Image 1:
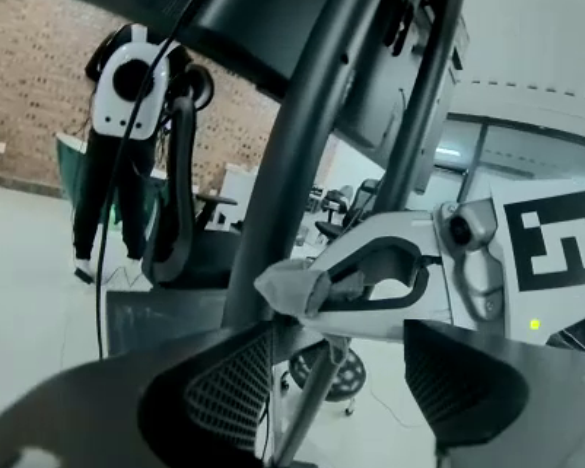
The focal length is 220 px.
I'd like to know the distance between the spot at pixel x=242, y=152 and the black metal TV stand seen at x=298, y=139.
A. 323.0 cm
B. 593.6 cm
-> A.
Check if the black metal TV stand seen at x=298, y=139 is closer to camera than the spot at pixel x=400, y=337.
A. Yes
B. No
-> B.
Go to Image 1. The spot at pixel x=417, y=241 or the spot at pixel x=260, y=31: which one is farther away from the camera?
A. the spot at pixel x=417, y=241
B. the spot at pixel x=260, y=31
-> B.
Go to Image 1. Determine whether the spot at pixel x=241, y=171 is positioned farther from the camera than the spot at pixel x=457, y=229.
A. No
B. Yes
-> B.
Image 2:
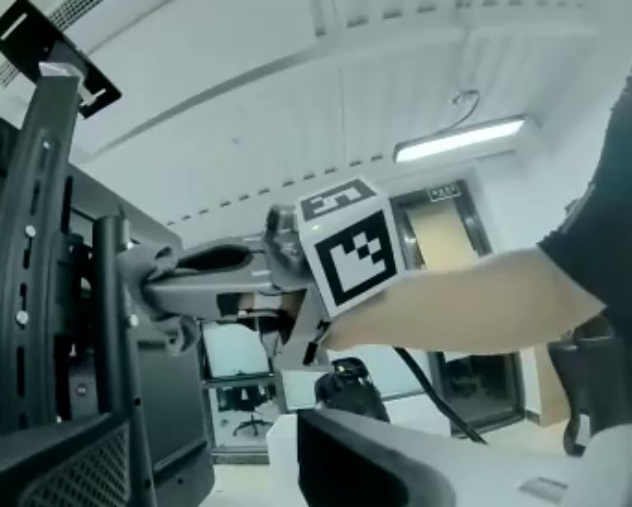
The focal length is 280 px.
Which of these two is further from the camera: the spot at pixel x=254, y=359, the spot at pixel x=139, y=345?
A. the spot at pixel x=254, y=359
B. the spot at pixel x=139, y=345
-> A.
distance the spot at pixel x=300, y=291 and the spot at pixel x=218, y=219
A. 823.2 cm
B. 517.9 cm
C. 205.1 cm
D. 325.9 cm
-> D.
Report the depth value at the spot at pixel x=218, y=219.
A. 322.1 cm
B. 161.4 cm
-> A.
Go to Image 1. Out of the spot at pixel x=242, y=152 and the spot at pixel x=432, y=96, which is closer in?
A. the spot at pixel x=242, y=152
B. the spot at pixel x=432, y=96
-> B.
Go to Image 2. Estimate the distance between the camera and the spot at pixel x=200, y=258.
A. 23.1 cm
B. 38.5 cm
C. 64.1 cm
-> A.
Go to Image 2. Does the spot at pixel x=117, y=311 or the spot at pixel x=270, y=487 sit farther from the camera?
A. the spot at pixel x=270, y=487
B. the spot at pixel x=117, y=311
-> A.
